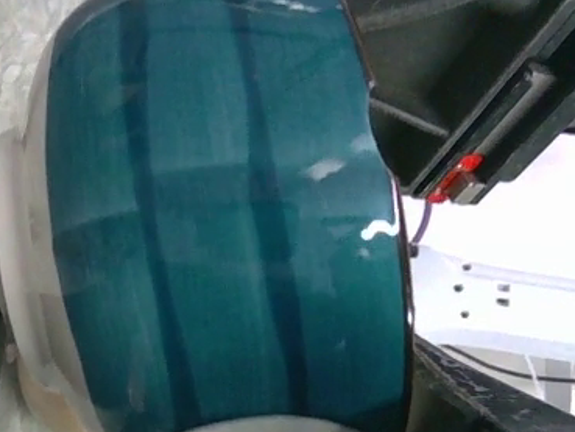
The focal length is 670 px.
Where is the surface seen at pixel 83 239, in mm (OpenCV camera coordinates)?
(-30, 3, 97)

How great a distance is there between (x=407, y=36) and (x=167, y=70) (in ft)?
0.328

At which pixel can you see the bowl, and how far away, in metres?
(214, 205), 0.095 metres

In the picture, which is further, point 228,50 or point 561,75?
point 561,75

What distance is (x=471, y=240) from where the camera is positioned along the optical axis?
2.549 feet

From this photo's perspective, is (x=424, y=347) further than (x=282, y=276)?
Yes

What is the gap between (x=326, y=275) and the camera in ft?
0.319

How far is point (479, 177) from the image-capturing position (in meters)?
0.208

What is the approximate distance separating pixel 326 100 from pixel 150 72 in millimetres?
26

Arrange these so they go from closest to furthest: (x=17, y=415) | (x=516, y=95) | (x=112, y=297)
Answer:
(x=112, y=297)
(x=516, y=95)
(x=17, y=415)

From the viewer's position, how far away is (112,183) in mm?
96

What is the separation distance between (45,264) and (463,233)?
27.99 inches

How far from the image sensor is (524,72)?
185mm

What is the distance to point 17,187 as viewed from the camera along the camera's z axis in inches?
4.14

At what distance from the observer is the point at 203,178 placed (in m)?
0.095

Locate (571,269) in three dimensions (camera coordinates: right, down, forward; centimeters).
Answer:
(29.8, 5.7, 75.4)

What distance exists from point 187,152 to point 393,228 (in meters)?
0.031

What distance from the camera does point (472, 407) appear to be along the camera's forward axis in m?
0.091
